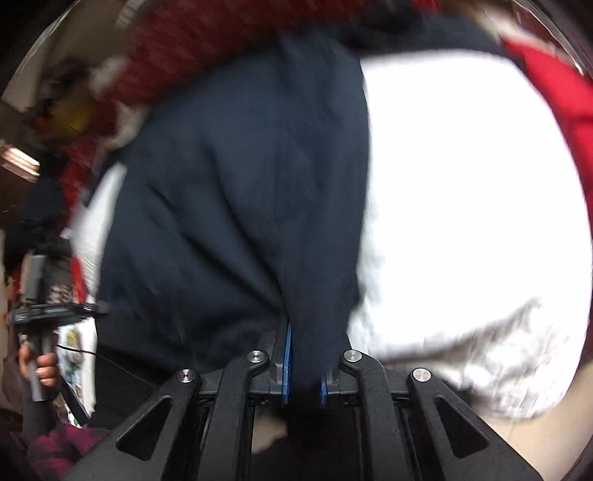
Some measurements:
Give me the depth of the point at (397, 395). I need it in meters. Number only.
0.061
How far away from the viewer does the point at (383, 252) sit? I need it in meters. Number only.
0.114
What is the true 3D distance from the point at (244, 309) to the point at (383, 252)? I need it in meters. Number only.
0.086
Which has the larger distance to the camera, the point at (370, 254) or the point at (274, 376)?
point at (370, 254)
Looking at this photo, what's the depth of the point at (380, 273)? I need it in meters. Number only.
0.112
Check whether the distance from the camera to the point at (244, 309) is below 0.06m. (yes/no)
no
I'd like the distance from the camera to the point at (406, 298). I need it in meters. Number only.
0.103
